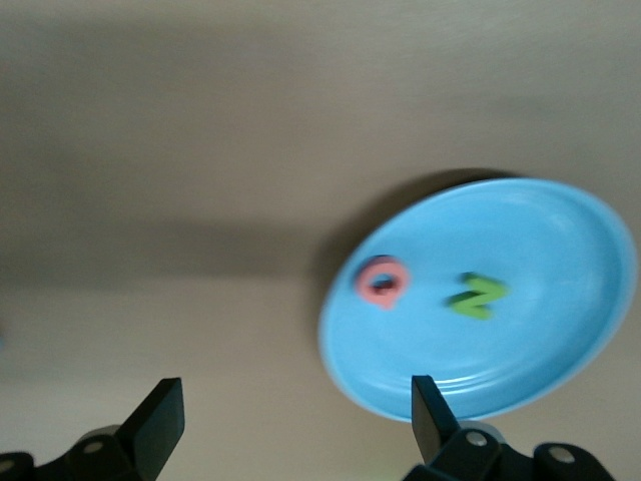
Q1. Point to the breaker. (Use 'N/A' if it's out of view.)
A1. N/A

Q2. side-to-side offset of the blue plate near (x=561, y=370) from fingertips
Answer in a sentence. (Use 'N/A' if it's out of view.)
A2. The sideways correction needed to align the end effector with the blue plate near (x=561, y=370) is 18.6 cm to the right.

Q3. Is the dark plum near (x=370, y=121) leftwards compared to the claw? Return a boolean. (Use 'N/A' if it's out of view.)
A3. N/A

